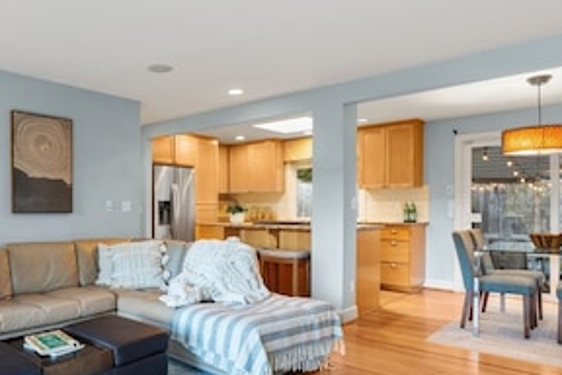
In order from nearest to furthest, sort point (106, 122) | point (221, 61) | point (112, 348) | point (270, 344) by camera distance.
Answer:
point (112, 348) → point (270, 344) → point (221, 61) → point (106, 122)

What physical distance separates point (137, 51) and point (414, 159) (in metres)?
4.52

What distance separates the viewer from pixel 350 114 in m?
5.05

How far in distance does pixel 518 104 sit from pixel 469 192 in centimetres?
121

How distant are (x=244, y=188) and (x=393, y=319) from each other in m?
3.52

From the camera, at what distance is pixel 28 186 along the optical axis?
3.93m

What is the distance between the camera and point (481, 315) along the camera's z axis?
17.9 feet

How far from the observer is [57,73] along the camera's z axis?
4.01 m

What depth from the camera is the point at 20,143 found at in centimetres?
389

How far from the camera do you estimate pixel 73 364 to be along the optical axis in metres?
2.10

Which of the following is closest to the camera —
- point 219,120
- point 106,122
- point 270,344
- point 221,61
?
point 270,344

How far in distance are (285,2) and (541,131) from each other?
9.56ft

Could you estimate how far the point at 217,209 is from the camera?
7.99 metres

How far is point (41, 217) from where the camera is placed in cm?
408

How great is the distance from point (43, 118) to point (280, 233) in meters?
3.26

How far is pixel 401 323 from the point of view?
5.04 meters

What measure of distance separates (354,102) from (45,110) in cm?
291

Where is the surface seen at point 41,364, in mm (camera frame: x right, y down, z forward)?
(-1142, 849, 2025)

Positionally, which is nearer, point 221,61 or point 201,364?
point 201,364

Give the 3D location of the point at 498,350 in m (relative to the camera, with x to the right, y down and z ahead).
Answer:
(1.59, 1.29, 4.21)

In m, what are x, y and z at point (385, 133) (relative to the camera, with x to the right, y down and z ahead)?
(1.29, -0.71, 7.30)

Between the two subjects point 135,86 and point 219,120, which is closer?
point 135,86

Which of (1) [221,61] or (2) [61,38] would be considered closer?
(2) [61,38]
